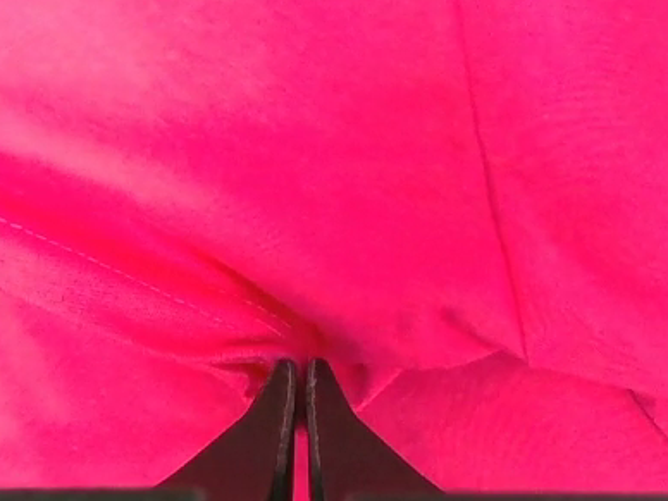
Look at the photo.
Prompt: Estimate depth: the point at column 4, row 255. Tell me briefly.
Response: 0.148 metres, roughly.

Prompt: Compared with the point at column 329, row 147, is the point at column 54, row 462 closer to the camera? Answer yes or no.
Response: No.

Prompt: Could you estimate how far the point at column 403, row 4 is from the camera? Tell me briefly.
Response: Depth: 0.148 metres.

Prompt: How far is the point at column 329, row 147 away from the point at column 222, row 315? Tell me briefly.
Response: ~0.044 metres

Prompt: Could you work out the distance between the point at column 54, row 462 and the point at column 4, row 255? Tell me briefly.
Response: ~0.065 metres

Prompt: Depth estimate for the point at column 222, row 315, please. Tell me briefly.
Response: Around 0.150 metres.

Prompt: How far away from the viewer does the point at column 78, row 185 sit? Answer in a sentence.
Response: The depth is 0.149 metres.

